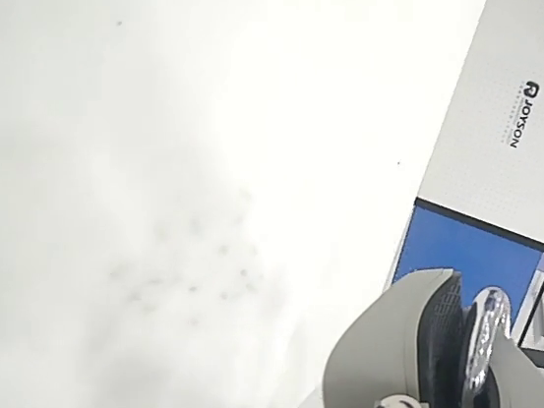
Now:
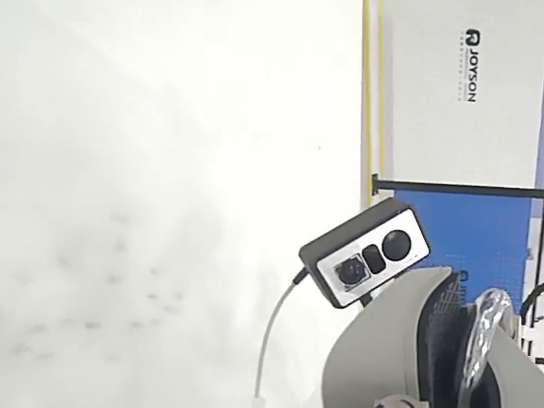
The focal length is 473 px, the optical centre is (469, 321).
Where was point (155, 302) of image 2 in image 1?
[239, 276]
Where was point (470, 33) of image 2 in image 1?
[530, 85]
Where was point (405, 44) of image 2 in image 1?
[467, 76]
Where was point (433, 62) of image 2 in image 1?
[487, 100]
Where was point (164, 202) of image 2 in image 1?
[278, 185]
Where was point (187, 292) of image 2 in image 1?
[264, 273]
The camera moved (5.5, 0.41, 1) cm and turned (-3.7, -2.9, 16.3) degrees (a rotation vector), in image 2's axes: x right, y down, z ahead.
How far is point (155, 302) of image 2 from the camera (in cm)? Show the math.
Same point in image 1: (239, 276)
Lens distortion: too large to triangulate
Depth ≈ 26.0 cm
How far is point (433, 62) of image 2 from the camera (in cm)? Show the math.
Same point in image 1: (487, 100)
Lens distortion: small
Without the rotation = (487, 100) rotated by (3.7, 2.9, -16.3) degrees = (442, 63)
Parallax in x = 442 - 433 = 9 px, too small to triangulate
Depth ≈ 274.6 cm
